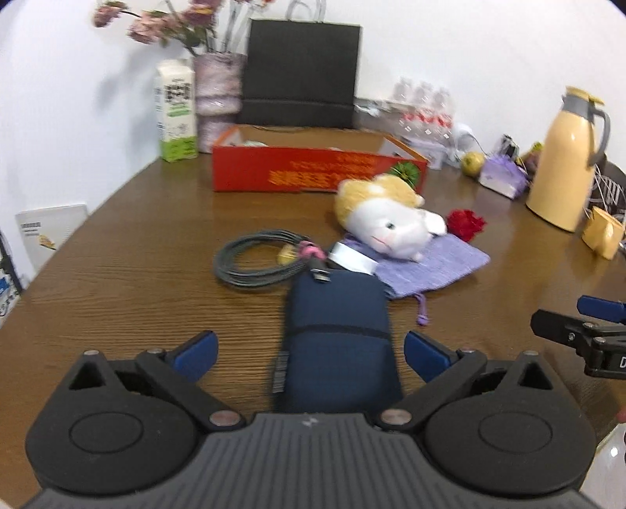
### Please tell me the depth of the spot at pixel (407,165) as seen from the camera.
Looks like 41 cm.

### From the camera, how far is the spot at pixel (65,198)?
The spot at pixel (65,198) sits about 70 cm away.

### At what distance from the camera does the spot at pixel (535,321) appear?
About 16 cm.

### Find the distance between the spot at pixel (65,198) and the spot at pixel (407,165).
Estimated: 102 cm.

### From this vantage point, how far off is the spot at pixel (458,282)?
Roughly 27 cm.

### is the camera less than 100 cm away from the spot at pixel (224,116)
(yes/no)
Yes.

